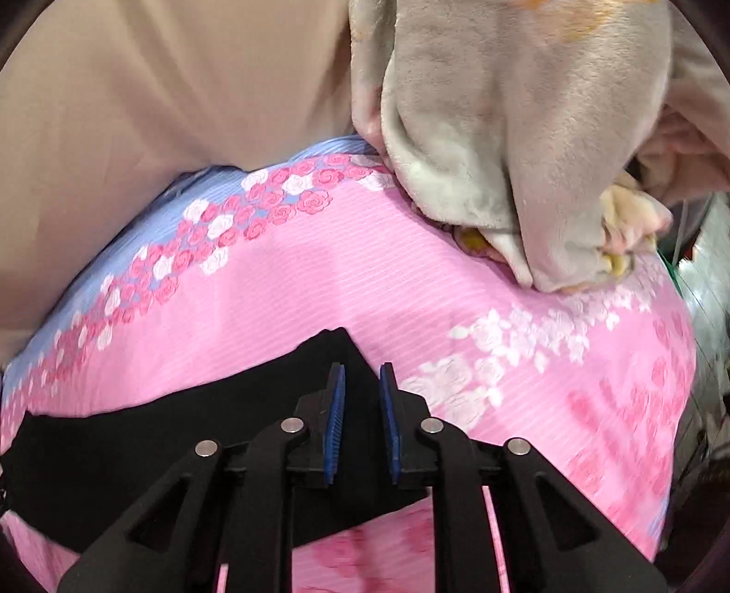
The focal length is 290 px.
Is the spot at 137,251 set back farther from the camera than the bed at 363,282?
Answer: Yes.
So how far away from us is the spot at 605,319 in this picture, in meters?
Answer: 0.225 m, roughly.
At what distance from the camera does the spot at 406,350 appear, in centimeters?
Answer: That's 19.4 cm.
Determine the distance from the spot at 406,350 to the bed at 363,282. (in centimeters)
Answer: Just about 6.7 cm.
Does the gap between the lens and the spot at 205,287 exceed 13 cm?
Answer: Yes.
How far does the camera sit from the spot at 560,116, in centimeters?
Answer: Around 12.5 cm.
